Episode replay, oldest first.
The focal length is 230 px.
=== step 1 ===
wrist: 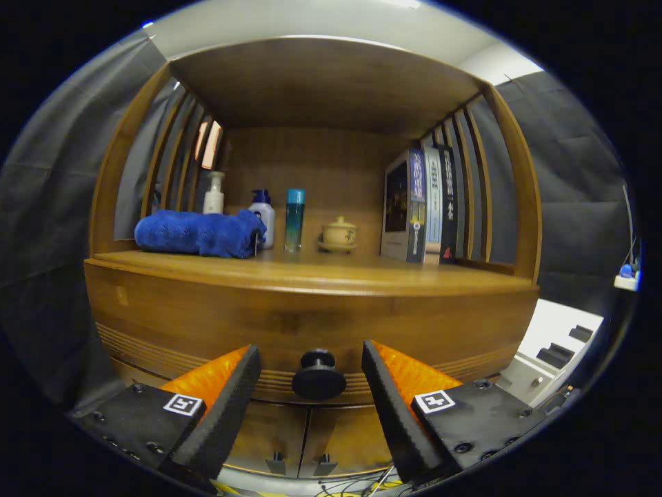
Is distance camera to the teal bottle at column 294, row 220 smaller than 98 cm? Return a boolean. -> true
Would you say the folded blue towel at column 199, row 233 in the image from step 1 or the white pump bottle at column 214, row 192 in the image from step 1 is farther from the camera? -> white pump bottle
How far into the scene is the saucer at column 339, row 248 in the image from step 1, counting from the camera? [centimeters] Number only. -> 49.8
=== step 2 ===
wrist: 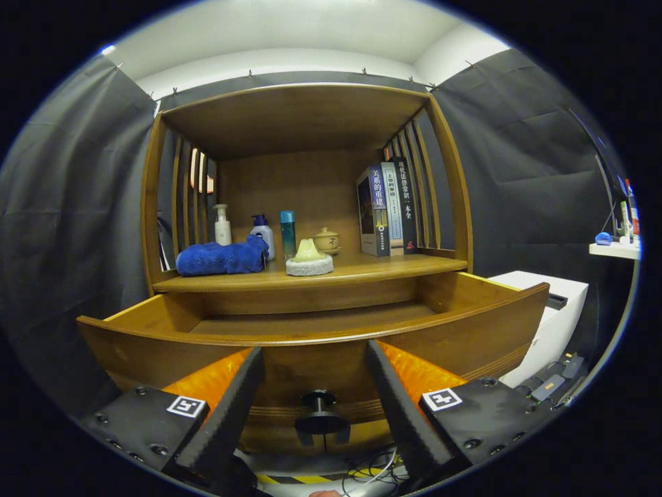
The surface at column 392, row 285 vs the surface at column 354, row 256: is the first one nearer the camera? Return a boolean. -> true
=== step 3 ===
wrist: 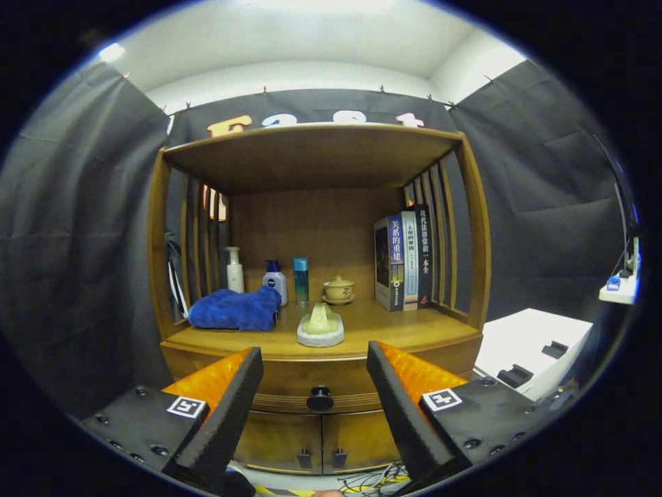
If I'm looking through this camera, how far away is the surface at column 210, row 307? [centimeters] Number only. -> 38.2
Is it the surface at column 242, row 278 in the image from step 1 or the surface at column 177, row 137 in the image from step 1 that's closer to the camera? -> surface at column 242, row 278 in the image from step 1
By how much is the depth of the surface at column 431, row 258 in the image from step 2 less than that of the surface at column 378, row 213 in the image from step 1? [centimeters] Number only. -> 14.3
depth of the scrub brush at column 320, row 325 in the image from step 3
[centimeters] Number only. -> 34.6
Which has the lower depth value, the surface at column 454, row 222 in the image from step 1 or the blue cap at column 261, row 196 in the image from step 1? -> surface at column 454, row 222 in the image from step 1
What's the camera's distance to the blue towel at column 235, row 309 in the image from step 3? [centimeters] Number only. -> 38.9
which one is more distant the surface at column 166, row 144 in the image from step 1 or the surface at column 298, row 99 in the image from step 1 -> surface at column 298, row 99 in the image from step 1
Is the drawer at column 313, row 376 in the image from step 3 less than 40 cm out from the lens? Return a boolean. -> true
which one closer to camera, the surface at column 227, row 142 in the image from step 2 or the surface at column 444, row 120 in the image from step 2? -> surface at column 444, row 120 in the image from step 2
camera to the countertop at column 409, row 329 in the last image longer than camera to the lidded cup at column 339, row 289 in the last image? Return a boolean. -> false
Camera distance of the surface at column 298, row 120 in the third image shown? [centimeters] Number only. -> 114.8
